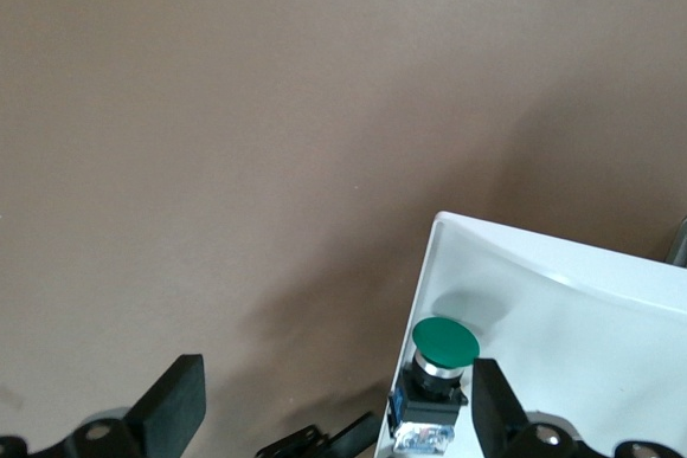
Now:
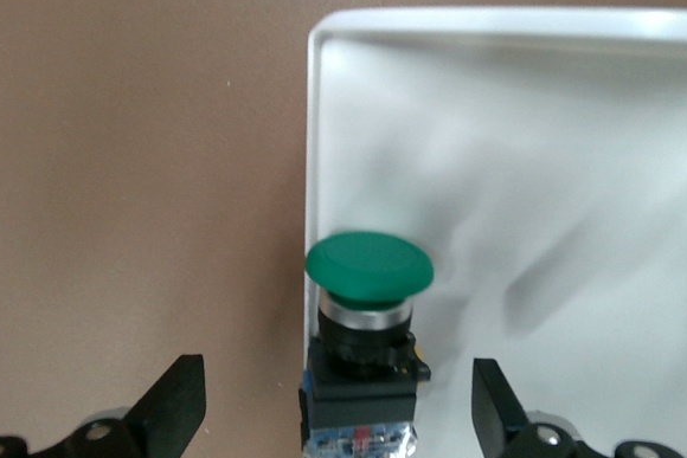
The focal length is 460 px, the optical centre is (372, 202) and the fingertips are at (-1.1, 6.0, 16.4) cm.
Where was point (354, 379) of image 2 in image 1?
[428, 399]
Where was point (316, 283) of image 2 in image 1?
[415, 344]
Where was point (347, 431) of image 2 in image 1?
[418, 425]
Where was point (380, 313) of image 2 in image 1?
[448, 370]
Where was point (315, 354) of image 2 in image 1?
[407, 381]
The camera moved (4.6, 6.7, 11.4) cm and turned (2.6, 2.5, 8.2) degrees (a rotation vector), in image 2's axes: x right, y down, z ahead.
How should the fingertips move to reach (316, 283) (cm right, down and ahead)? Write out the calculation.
In image 1: (415, 344)
Lens distortion: small
With the camera's turn undone = (415, 344) rotated by (-2.6, -2.5, -8.2) degrees = (417, 360)
Disparity in x = 417 - 316 = 101 px
Pixels from centre = 417 - 372 = 45 px
Depth = (focal length × move right - pixels from centre × move ahead) / disparity = (460 × 4.6 - 45 × 11.4) / 101 = (2116 - 513) / 101 = 1603 / 101 = 15.9 cm
Right of the camera = (x - centre x) × depth / focal length = (316 - 372) × 15.9 / 460 = -1.9 cm
Down from the camera = (y - centre y) × depth / focal length = (283 - 202) × 15.9 / 460 = 2.8 cm
From the fingertips = (right, down, depth) - fingertips = (-1.9, 2.8, 15.9) - (-1.1, 6.0, 16.4) = (-0.8, -3.2, -0.5) cm
Would closing now pinch that exact spot? no
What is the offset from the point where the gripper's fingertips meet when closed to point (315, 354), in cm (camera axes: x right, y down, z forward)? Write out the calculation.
In image 1: (407, 381)
Lens distortion: small
With the camera's turn undone = (407, 381) rotated by (-2.6, -2.5, -8.2) degrees = (414, 399)
Disparity in x = 414 - 315 = 99 px
Pixels from centre = 414 - 372 = 42 px
Depth = (focal length × move right - pixels from centre × move ahead) / disparity = (460 × 4.6 - 42 × 11.4) / 99 = (2116 - 478.8) / 99 = 1637.2 / 99 = 16.5 cm
Right of the camera = (x - centre x) × depth / focal length = (315 - 372) × 16.5 / 460 = -2.0 cm
Down from the camera = (y - centre y) × depth / focal length = (354 - 202) × 16.5 / 460 = 5.5 cm
From the fingertips = (right, down, depth) - fingertips = (-2.0, 5.5, 16.5) - (-1.1, 6.0, 16.4) = (-0.9, -0.5, 0.1) cm
Would closing now pinch that exact spot? yes
